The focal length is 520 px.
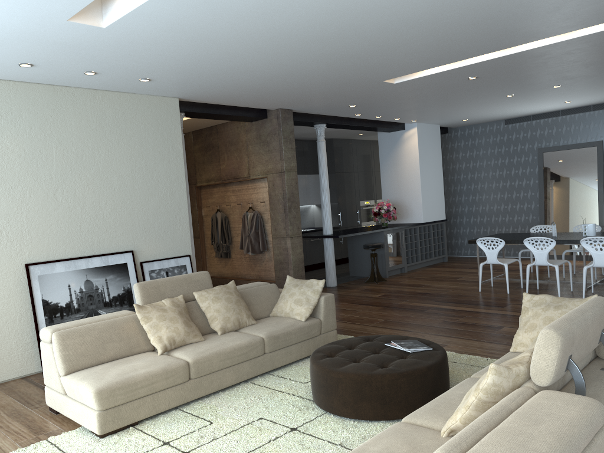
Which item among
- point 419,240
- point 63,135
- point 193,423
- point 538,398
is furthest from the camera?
point 419,240

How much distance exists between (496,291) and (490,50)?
3785 mm

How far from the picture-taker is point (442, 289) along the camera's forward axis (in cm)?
833

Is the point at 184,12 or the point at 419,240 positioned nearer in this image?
the point at 184,12

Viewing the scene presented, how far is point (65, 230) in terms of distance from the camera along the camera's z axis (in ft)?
18.5

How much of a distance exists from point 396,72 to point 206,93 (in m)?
2.35

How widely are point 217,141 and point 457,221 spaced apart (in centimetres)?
615

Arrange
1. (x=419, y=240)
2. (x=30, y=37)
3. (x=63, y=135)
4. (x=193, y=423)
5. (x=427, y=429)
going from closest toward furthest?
(x=427, y=429) < (x=193, y=423) < (x=30, y=37) < (x=63, y=135) < (x=419, y=240)

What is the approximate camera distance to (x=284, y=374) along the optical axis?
186 inches

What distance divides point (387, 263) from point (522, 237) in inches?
101

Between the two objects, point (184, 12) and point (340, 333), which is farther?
point (340, 333)

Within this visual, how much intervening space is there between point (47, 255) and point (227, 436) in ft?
10.3

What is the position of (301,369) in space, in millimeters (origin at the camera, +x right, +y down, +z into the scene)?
(-8, 1314, 4804)

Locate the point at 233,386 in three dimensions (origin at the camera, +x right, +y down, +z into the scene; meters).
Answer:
(-0.59, 1.37, 4.50)

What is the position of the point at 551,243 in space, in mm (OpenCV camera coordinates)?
(3394, 236, 7107)

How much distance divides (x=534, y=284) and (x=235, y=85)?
5460 mm

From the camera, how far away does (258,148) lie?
27.4 feet

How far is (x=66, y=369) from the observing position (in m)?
3.96

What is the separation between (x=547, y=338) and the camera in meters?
2.20

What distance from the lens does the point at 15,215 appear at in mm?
5274

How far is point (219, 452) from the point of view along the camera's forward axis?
3.29 m

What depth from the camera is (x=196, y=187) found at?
967 cm

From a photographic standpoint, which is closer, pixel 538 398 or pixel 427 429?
pixel 538 398
